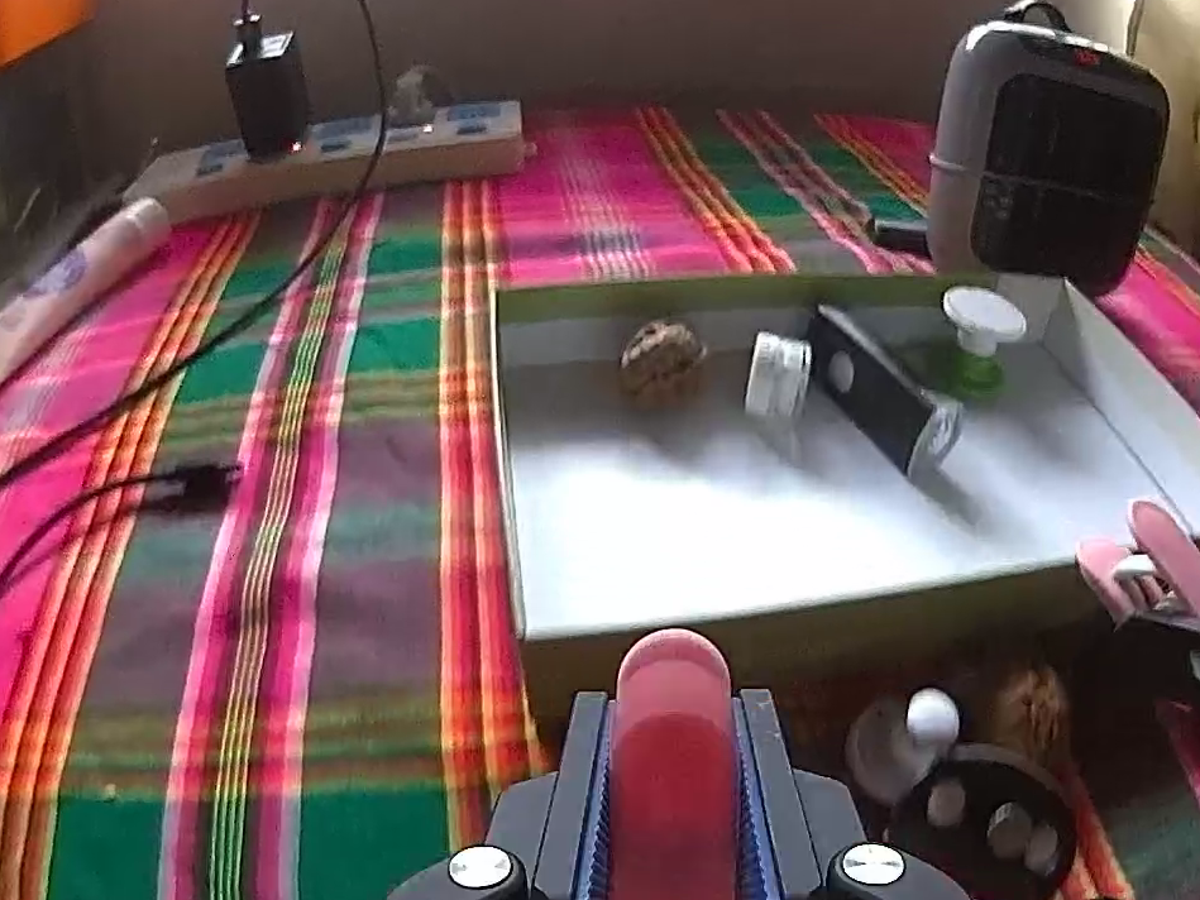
To find the white cap at pixel <983, 316> in the image after spotting the walnut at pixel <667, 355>, should I look right or left?
Right
A vertical partition drawn in the image halfway between the power strip and the walnut splits the picture in two. Which part holds the walnut: right or left?
Right
For which would a laser rangefinder at the camera measure a longer light flight time: the power strip or the white cap at pixel <983, 316>?
The power strip
If the arm swaps the places of the power strip and the white cap at pixel <983, 316>, which way does the power strip travel in the image, left or right?
Right
